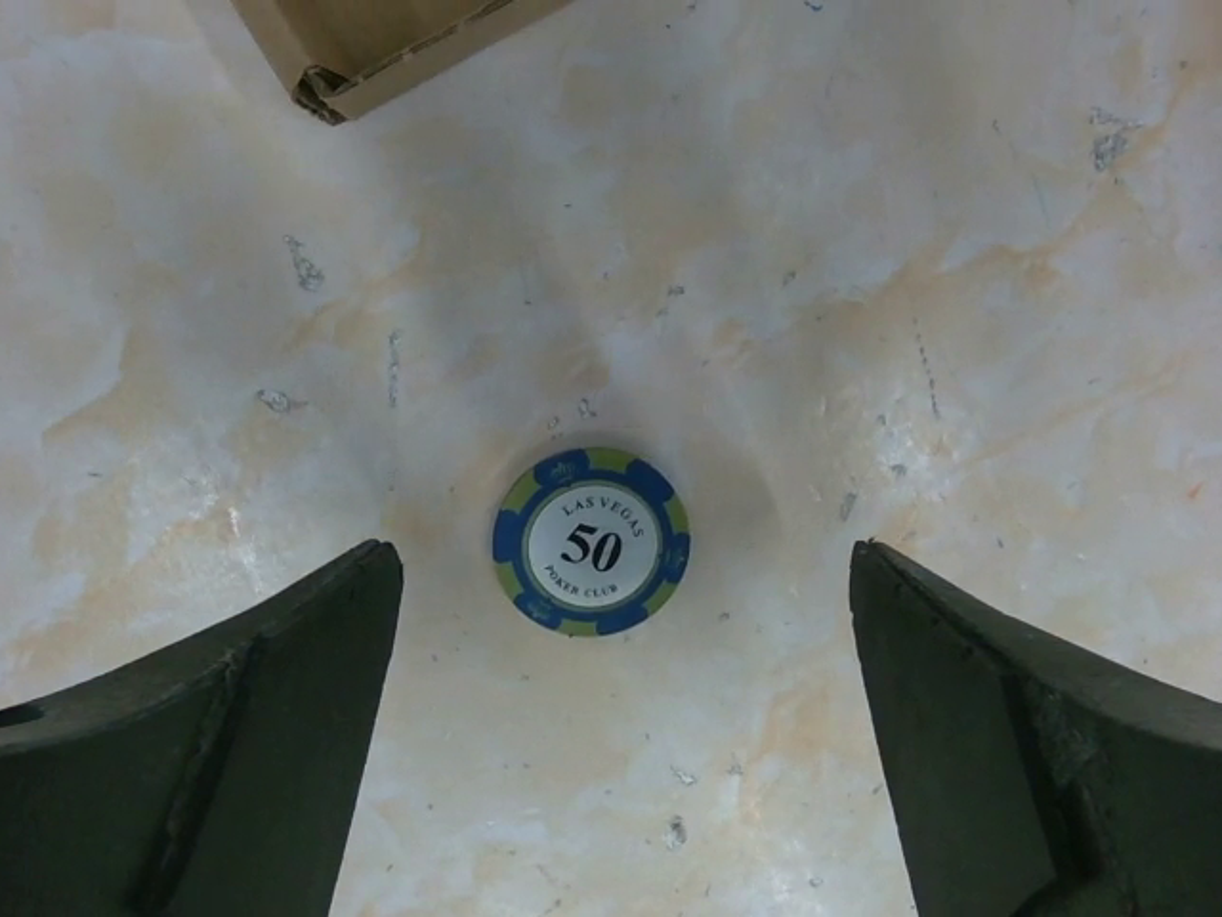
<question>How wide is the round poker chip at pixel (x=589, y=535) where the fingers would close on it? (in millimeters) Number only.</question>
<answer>40</answer>
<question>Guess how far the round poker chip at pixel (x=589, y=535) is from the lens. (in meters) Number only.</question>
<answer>0.166</answer>
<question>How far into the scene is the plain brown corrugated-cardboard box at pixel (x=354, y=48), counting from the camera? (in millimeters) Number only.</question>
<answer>137</answer>
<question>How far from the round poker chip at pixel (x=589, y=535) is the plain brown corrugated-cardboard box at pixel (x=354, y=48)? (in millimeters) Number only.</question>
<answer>97</answer>
